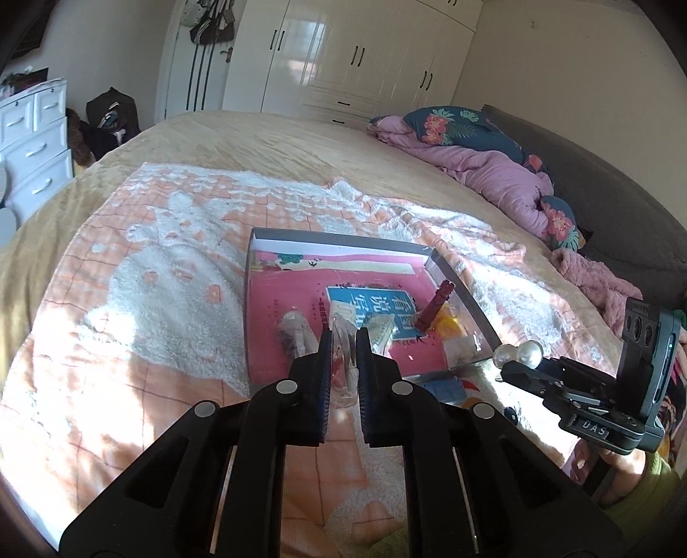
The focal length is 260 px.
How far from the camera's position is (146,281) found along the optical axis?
9.90 inches

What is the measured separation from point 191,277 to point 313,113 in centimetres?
254.5

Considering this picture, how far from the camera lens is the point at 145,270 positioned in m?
0.263

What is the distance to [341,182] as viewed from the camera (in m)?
0.568

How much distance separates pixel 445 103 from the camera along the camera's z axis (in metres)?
2.375

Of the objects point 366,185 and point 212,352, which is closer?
point 212,352

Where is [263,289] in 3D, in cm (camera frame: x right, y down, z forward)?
(-9.4, 1.9, 30.3)

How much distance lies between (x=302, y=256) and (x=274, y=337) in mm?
148

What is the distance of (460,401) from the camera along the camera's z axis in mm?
230

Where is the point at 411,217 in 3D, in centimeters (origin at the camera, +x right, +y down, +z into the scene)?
(14.5, -11.7, 53.6)

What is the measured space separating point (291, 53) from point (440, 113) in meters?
1.680

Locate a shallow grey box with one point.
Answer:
(451, 275)

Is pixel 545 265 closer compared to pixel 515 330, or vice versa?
pixel 515 330

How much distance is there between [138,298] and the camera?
23.3 centimetres

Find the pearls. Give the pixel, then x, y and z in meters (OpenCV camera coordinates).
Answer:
(518,353), at (0.137, 0.062, 0.167)

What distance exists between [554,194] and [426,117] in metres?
0.908

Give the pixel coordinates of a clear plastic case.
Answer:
(344, 374)

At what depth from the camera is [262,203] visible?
463mm

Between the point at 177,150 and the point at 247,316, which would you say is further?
the point at 177,150

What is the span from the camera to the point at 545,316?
449mm
